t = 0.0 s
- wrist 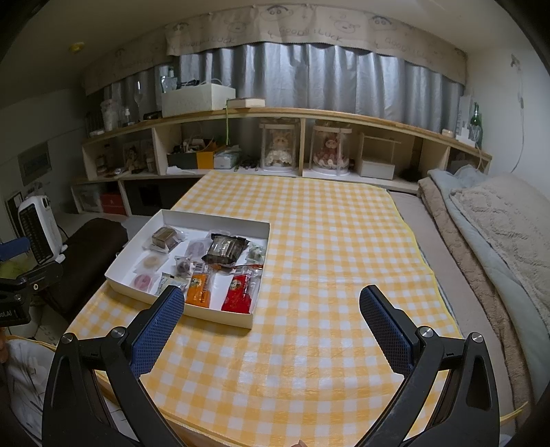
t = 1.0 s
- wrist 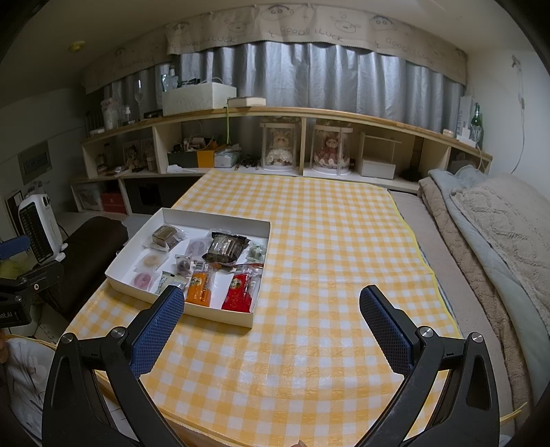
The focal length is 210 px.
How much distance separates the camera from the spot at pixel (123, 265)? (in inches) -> The depth is 15.3 inches.
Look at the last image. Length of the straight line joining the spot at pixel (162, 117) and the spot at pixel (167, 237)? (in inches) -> About 26.1 inches, straight-line.
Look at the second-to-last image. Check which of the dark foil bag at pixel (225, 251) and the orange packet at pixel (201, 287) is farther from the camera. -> I think the dark foil bag.
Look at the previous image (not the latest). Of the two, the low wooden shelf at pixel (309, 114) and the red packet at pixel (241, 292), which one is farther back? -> The low wooden shelf is further away.
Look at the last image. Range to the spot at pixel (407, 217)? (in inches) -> Looks like 26.0 inches.
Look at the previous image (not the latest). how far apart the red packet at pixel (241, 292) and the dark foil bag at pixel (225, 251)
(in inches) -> They're about 4.3 inches apart.
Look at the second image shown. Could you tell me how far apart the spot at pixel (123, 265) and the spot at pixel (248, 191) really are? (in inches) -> roughly 19.4 inches
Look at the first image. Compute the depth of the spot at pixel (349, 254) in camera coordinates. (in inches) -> Depth: 20.1 inches.
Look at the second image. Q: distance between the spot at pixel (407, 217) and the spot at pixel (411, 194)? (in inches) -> About 8.8 inches apart.
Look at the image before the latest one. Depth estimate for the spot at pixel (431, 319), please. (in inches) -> 12.4 inches.
